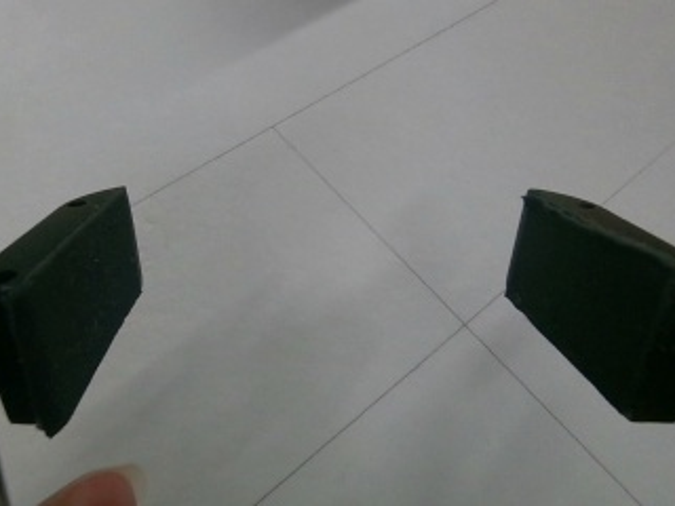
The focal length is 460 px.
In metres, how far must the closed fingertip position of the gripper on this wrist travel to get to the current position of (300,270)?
0.032

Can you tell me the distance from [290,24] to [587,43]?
12.4 centimetres

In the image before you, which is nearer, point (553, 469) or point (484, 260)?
point (553, 469)

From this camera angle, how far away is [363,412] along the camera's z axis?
120mm

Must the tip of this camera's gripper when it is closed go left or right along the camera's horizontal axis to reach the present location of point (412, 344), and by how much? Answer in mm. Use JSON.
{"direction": "right", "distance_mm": 26}

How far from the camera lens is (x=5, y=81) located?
161mm

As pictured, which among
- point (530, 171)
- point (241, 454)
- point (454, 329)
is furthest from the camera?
point (530, 171)

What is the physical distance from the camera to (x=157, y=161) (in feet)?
0.495

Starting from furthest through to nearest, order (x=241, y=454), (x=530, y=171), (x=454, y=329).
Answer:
(x=530, y=171)
(x=454, y=329)
(x=241, y=454)

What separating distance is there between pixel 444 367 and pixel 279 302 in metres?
0.049

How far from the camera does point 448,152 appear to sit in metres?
0.164

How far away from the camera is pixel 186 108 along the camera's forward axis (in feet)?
0.535

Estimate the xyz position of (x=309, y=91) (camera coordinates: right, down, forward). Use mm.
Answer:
(-11, -61, 172)

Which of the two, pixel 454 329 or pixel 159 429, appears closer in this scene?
pixel 159 429

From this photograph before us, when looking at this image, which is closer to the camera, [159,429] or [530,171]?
[159,429]

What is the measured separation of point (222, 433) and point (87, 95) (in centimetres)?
13.2

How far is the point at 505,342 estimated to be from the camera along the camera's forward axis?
0.440 ft

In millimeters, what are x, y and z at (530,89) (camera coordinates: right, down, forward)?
(74, -63, 184)

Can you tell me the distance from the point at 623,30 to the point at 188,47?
0.184 meters

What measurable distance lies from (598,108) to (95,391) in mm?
198

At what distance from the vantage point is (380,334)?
13.1 cm

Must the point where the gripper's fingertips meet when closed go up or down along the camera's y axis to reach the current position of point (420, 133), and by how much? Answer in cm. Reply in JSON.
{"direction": "up", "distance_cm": 3.8}

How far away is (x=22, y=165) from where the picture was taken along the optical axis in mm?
145

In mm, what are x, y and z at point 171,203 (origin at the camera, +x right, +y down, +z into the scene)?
(-54, -16, 144)

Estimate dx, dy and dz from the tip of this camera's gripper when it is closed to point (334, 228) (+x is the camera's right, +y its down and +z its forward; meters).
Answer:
(0.005, -0.003, 0.038)

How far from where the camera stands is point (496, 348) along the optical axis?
133 mm

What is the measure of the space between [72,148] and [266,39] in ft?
0.288
